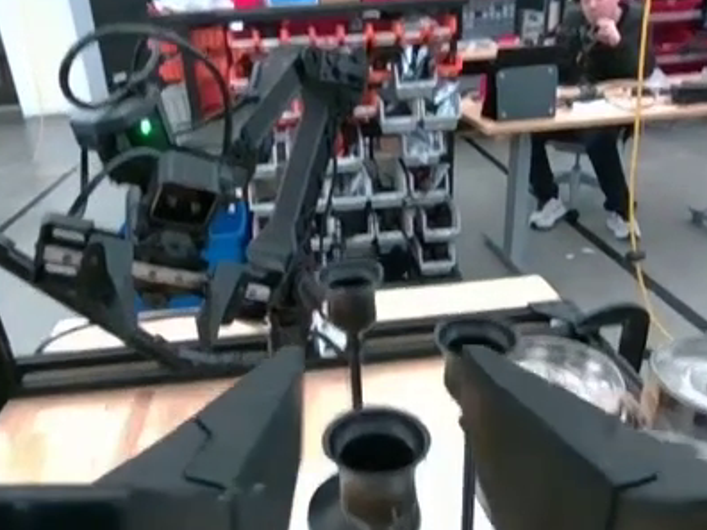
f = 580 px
### how far forward must the claw go to be level with the black holder at column 377, row 454
Depth-wise, along the approach, the black holder at column 377, row 454 lies in front of the fingers by 53 mm.

